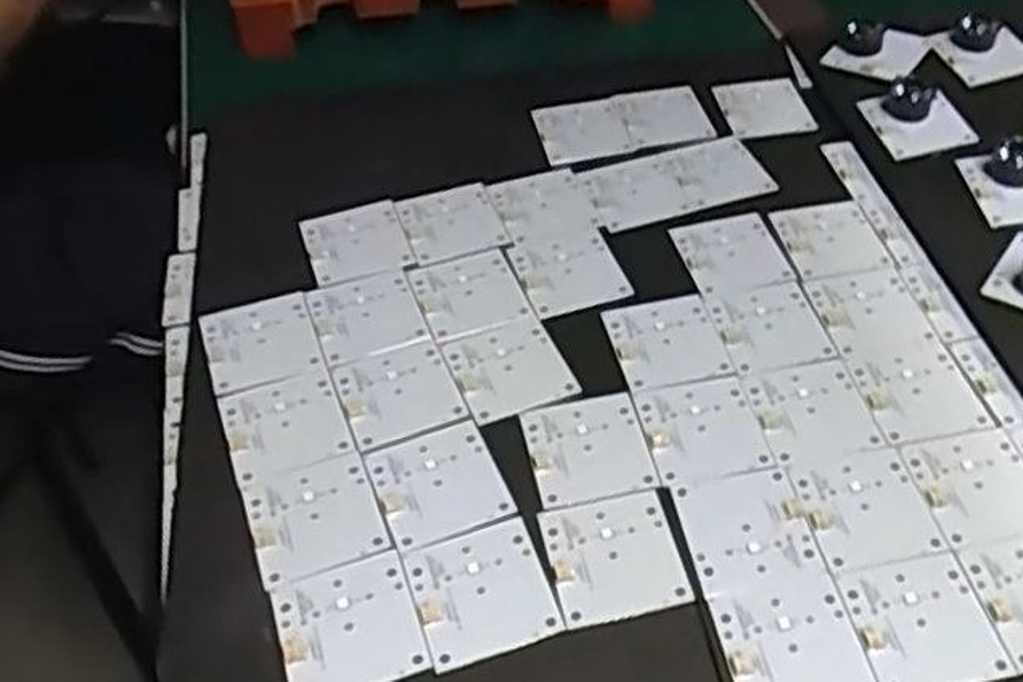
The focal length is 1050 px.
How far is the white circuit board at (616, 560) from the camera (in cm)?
36.0
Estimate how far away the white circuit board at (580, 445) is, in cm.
39.0
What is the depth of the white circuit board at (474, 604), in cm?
35.1
